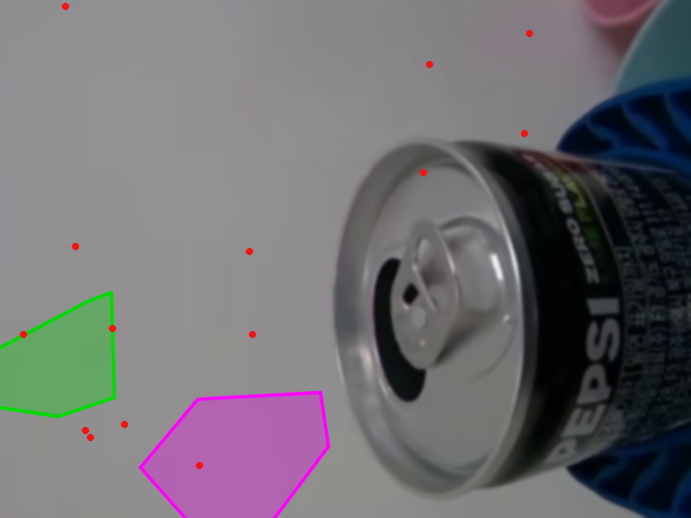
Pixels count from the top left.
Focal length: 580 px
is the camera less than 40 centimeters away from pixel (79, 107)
Yes
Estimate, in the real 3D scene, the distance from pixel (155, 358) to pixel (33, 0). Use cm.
21.8 centimeters
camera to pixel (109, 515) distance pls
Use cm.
25.0 centimeters
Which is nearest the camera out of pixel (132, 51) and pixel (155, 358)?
Pixel (155, 358)
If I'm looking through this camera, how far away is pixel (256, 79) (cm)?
34.7 centimeters
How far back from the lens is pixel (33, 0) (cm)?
34.0 centimeters
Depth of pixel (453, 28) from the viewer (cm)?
39.1 centimeters
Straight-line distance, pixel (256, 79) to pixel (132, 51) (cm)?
6.9 centimeters
